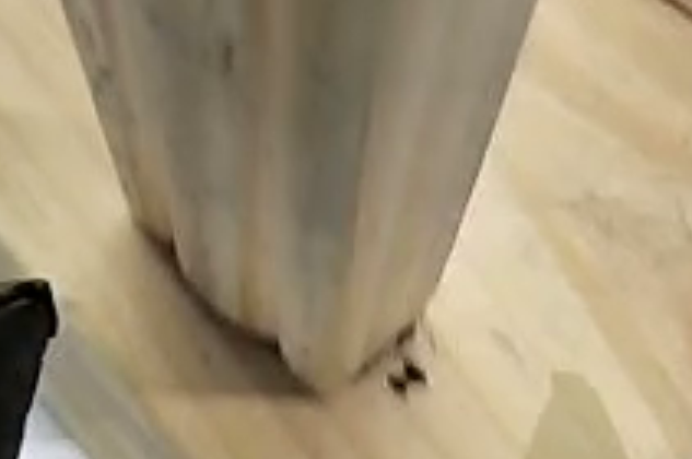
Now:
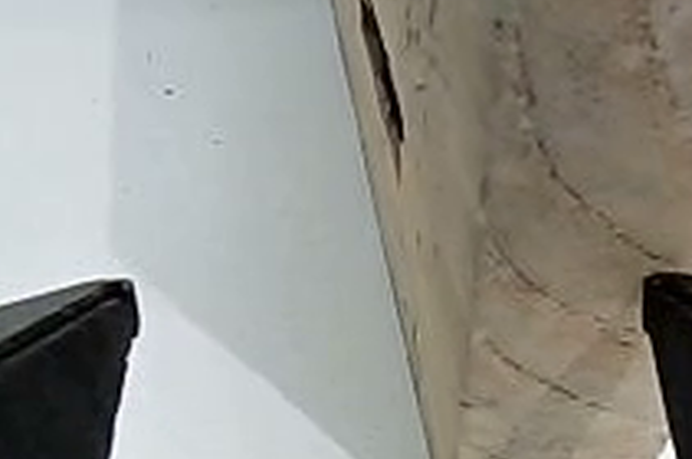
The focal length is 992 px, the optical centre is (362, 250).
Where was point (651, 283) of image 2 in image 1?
on the gripper
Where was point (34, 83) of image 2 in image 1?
out of view
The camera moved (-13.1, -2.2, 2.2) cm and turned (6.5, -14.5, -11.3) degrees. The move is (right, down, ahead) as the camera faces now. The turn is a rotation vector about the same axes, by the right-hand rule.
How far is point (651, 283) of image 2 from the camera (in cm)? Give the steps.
Same point in image 1: it moves with the camera, so can't triangulate
Depth by eye ≈ 9.7 cm
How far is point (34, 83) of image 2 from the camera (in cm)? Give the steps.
Same point in image 1: out of view, so can't triangulate
Depth by eye ≈ 18.7 cm
